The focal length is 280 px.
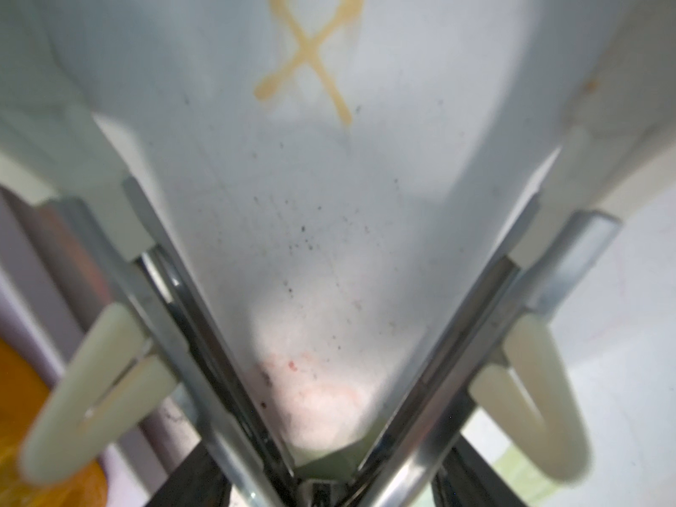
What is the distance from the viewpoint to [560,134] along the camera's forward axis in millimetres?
66

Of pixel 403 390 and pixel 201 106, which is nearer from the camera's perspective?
pixel 201 106

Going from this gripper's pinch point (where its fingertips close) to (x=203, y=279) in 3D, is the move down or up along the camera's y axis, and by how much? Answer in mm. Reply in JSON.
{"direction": "up", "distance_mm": 48}

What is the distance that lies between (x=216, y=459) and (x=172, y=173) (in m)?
0.063

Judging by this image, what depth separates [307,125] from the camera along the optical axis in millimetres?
63

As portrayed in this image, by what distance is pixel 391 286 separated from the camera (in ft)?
0.252

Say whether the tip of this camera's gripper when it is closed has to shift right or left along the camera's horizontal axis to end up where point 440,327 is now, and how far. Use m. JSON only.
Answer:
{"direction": "right", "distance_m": 0.034}

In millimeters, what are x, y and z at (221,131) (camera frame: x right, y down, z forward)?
(-26, -25, 63)

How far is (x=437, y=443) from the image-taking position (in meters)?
0.062

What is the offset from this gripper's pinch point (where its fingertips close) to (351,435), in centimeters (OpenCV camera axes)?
(0.9, 0.4, 0.3)

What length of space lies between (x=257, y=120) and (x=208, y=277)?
0.127ft

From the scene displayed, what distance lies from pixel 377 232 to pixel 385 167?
1.5cm

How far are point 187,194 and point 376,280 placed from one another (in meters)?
0.051

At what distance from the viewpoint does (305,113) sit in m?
0.062

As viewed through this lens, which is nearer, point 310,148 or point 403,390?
point 310,148

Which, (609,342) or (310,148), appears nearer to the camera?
(310,148)

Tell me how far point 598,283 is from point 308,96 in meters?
0.086

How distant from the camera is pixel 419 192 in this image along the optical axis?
69 millimetres

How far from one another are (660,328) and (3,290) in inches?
7.05

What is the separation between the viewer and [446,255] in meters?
0.075

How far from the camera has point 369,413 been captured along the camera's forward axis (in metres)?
0.092

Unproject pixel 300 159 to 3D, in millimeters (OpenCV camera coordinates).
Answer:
(-9, -20, 65)

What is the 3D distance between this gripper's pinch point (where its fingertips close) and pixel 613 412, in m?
0.095

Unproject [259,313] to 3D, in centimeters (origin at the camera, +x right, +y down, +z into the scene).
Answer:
(-2.2, 1.6, 7.8)

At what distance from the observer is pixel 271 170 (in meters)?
0.066
